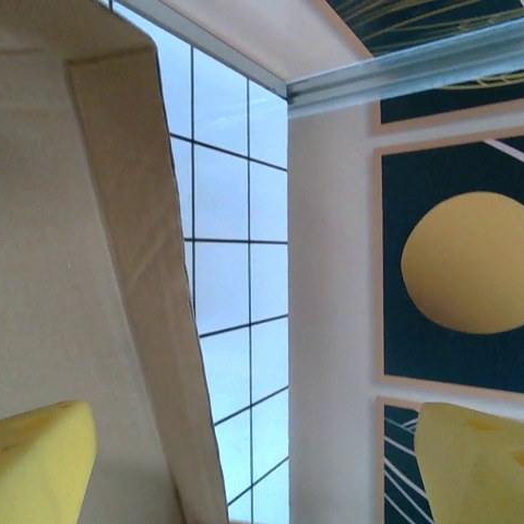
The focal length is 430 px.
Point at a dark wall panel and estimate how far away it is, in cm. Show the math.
Location: (479, 263)
Endpoints: (489, 145), (492, 387)
Size in pixels = √((492 − 489)² + (387 − 145)²) = 242 px
Real size ≈ 29.9 cm
Depth = focal length × real size / size in pixels = 430 × 29.9 / 242 = 53.1 cm
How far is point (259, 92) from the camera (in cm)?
53.6
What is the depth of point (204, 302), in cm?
45.4
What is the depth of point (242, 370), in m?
0.513
